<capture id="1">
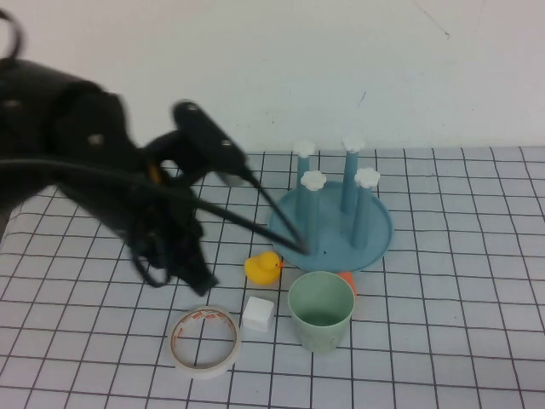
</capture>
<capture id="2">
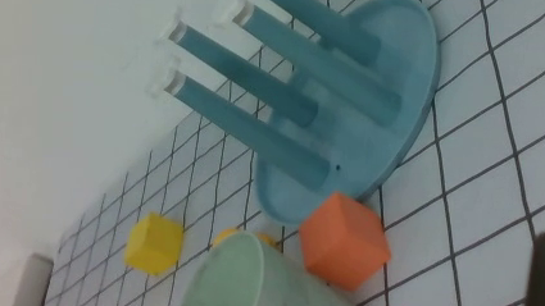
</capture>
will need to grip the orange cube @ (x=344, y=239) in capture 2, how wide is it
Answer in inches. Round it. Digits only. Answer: 2
